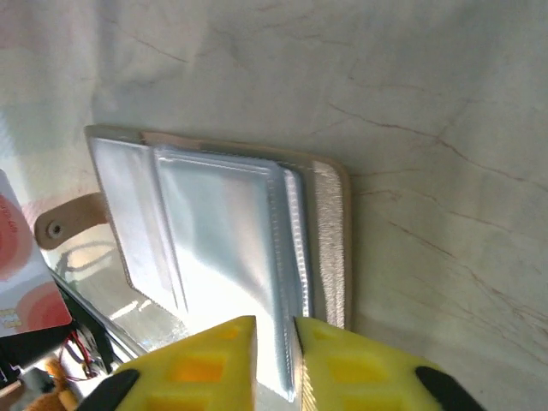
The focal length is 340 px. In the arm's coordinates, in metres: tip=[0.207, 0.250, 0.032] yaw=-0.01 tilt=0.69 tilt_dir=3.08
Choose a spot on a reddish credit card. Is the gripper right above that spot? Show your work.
Reddish credit card: pixel (32, 306)
Going straight down, the gripper lands at: (309, 302)
Error right in the image ~ -0.130 m
Error up in the image ~ -0.039 m
Image right, in the arm's axes = (cos(yaw), sin(yaw)) = (cos(-0.01), sin(-0.01)) = (1.000, -0.010)
Image up, in the arm's axes = (-sin(yaw), cos(yaw)) = (0.010, 1.000)
Move = error right * image right + error up * image up = -0.130 * (1.000, -0.010) + (-0.039) * (0.010, 1.000) = (-0.130, -0.038) m
Target = tip + move = (0.207, 0.250) + (-0.130, -0.038) = (0.077, 0.212) m
Distance to move = sqrt((-0.130)**2 + (-0.038)**2) = 0.135 m
Lined up (within 0.02 m)? 0.135 >= 0.02, so no
